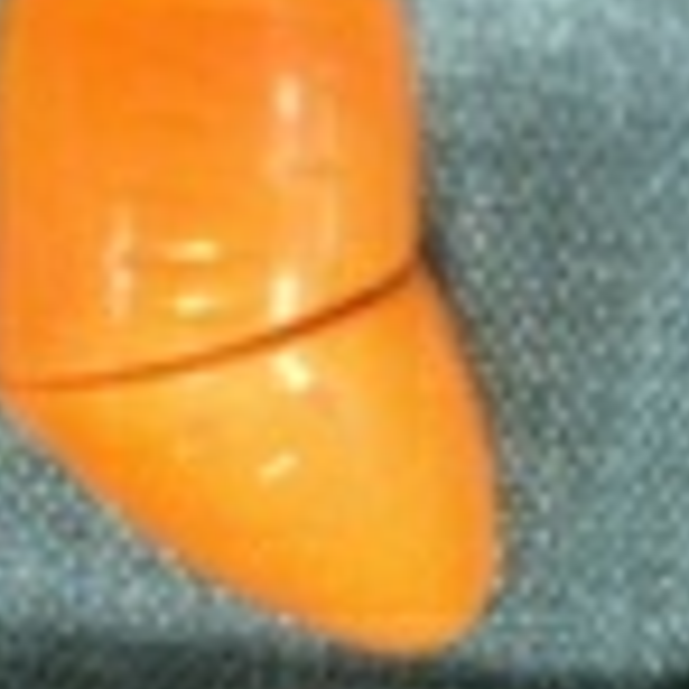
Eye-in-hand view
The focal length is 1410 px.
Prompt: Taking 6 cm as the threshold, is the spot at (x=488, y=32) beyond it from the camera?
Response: Yes

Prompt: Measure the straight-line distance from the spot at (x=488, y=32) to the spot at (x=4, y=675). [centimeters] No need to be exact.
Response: Roughly 8 cm in a straight line.

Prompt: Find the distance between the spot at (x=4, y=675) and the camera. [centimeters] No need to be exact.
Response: Approximately 15 cm.

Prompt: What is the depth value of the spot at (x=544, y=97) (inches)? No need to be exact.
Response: The depth is 5 in.

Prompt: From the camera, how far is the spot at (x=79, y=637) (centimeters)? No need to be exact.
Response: The depth is 15 cm.

